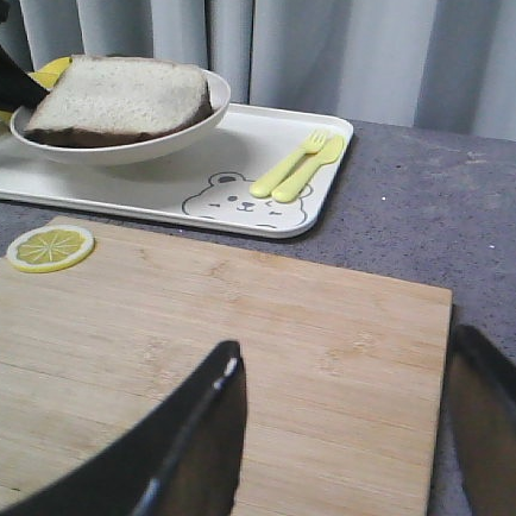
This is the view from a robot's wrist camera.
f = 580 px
Under 1000 millimetres from my fingertips to the plate @ (162,146)?
yes
